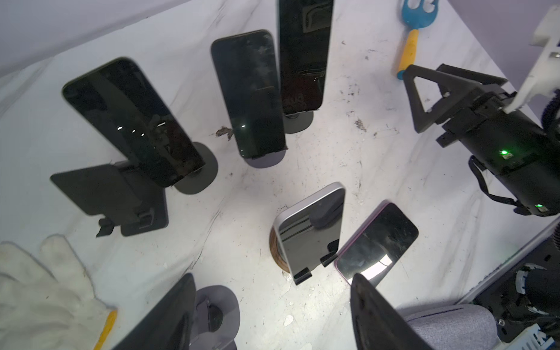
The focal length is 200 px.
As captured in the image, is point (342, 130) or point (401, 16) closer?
point (342, 130)

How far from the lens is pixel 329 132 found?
1.253 ft

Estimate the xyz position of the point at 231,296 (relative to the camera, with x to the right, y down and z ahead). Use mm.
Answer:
(-76, 178, 317)

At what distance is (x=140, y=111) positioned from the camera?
0.21 metres

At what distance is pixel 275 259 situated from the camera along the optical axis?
0.33 m

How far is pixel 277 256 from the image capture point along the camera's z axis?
1.072ft

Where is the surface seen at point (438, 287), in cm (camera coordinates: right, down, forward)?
(26.7, 17.8, 35.1)

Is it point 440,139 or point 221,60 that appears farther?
point 440,139

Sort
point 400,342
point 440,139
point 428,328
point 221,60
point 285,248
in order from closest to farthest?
1. point 400,342
2. point 285,248
3. point 221,60
4. point 440,139
5. point 428,328

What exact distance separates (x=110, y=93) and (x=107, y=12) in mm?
327

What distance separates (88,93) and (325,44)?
0.27 meters

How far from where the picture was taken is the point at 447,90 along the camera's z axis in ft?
0.75

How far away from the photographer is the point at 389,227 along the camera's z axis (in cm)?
35.2

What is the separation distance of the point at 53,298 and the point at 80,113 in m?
0.28

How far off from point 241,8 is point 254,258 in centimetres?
45.9

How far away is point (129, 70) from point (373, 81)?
0.41m

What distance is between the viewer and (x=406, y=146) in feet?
1.28

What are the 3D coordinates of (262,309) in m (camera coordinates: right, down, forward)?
(-0.027, 0.196, 0.319)

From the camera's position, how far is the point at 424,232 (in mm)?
366

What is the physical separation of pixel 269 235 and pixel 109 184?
22.8cm

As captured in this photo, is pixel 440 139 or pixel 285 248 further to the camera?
pixel 440 139

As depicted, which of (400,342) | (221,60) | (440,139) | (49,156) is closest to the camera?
(400,342)

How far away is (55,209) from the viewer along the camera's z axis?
0.31 m
